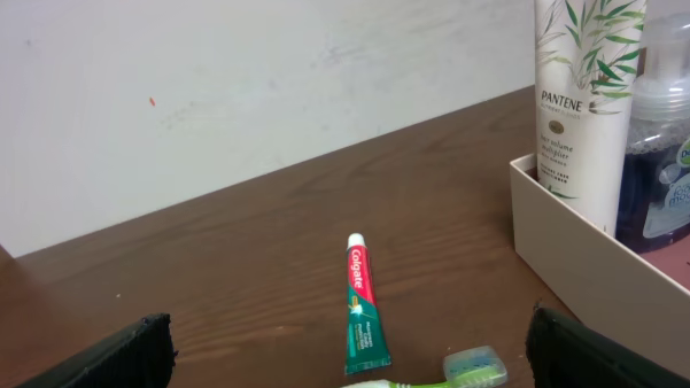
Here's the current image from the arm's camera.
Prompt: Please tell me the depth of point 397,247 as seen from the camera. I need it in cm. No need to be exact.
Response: 38 centimetres

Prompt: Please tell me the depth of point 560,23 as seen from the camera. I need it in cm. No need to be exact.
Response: 21 centimetres

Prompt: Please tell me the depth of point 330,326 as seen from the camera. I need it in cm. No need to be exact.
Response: 32 centimetres

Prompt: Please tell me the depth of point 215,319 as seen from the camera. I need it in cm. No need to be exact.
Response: 37 centimetres

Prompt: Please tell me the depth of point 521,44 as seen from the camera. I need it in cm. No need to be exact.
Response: 58 centimetres

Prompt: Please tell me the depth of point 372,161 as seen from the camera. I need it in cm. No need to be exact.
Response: 55 centimetres

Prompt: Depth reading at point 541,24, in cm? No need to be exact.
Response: 23 centimetres

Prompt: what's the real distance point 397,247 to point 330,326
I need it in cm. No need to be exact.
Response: 11 centimetres

